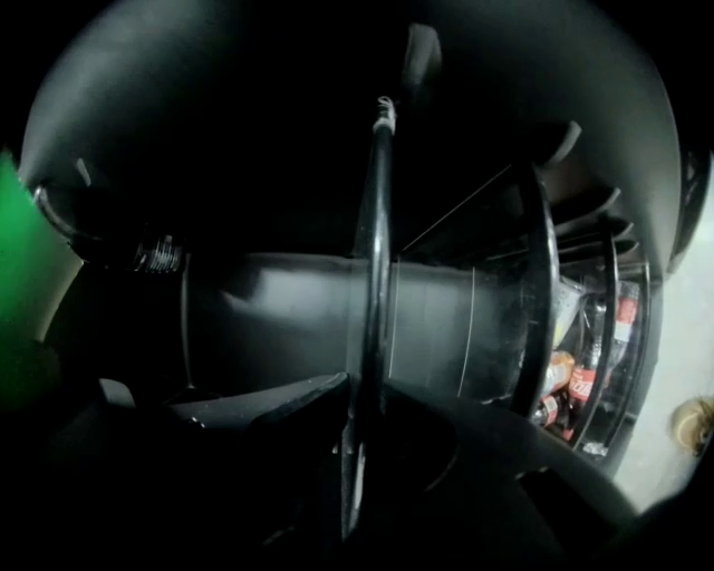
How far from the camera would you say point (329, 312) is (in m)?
0.255

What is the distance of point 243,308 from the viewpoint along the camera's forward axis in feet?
0.811

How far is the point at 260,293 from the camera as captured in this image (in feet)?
0.814

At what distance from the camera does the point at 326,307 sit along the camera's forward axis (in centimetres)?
25.4

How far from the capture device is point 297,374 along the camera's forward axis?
25.3 centimetres

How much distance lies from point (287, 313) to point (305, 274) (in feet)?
0.221

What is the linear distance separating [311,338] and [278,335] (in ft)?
0.182

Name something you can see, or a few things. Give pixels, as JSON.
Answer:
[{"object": "shelf", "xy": [542, 290]}]

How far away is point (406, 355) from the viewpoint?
10.34 inches

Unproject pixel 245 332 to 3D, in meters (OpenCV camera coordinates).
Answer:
(-0.186, 0.076, 0.247)

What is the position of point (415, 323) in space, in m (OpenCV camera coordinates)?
(0.094, 0.059, 0.263)

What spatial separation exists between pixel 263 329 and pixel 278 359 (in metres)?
0.055

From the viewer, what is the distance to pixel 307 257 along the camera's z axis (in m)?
0.259

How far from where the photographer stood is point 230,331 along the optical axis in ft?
0.801

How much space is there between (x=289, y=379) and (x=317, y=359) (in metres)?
0.063
